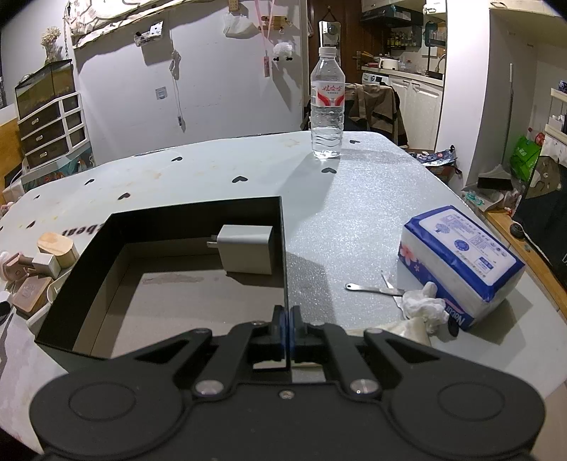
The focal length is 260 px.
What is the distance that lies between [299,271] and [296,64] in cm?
108.2

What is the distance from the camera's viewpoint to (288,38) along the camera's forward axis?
2.906 feet

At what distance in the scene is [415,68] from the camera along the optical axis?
7.094 feet

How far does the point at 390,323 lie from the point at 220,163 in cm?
44.1

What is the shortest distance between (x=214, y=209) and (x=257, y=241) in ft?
0.196

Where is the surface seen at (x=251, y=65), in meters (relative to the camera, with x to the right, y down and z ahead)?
(-0.166, -0.797, 0.962)

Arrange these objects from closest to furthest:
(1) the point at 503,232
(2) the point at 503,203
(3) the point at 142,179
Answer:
(3) the point at 142,179
(1) the point at 503,232
(2) the point at 503,203

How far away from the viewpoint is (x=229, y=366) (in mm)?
64

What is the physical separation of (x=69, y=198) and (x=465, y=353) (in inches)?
29.90

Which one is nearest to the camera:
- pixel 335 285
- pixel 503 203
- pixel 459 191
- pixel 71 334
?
pixel 71 334

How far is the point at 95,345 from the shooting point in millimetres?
190

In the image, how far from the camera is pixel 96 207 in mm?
410

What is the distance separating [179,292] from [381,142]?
559 mm

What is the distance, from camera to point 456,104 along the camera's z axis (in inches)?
50.46

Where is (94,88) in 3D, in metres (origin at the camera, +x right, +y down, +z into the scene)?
(-0.963, -0.778, 0.857)

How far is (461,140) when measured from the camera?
4.379 feet

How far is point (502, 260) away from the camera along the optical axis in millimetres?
187

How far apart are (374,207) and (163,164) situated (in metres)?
0.467

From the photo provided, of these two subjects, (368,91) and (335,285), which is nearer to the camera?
(335,285)

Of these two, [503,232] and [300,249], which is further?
[503,232]

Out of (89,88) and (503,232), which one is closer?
(89,88)

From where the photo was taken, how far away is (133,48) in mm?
788

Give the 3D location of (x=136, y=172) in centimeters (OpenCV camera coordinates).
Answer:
(-34.9, -16.9, 51.7)
